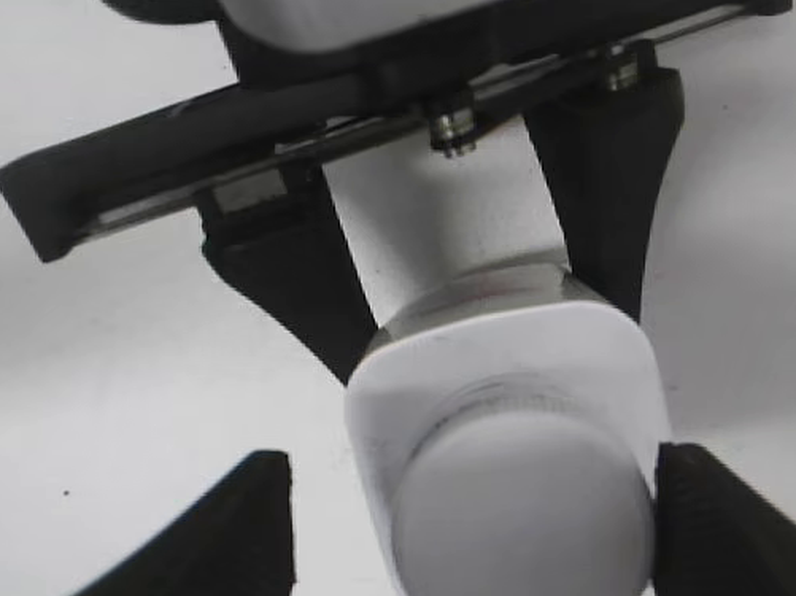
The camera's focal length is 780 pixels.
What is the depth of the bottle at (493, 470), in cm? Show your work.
Actual span ≈ 5.5 cm
Edge pixels: (368, 506), (668, 421)
Span in pixels = √((668 − 368)² + (506 − 421)²) = 312 px
Distance = focal length × actual span ÷ span in pixels = 780 × 5.5 ÷ 312 = 13.8 cm
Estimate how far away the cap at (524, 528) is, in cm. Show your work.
Actual span ≈ 3.7 cm
Edge pixels: (393, 541), (651, 517)
Span in pixels = √((651 − 393)² + (541 − 517)²) = 259 px
Distance = focal length × actual span ÷ span in pixels = 780 × 3.7 ÷ 259 = 11.1 cm
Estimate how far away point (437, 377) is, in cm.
13.5
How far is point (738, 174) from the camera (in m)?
0.22
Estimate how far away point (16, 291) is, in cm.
24.3
